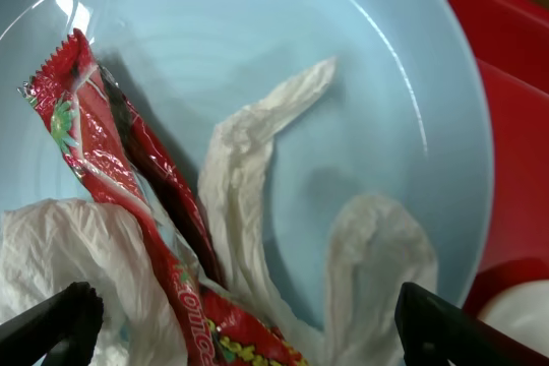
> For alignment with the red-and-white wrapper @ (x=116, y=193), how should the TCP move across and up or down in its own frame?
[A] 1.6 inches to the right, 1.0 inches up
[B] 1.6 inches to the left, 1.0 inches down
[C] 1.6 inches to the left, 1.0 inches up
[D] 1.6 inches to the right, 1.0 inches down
C
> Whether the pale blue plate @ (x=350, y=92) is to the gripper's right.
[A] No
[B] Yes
B
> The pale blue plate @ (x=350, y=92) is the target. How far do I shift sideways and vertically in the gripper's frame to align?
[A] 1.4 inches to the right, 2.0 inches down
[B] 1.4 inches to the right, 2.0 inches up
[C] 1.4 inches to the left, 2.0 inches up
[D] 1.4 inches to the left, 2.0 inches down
B
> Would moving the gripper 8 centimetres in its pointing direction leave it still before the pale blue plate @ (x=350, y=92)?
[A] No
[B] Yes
A
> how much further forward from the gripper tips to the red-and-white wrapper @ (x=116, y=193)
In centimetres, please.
1.9 centimetres
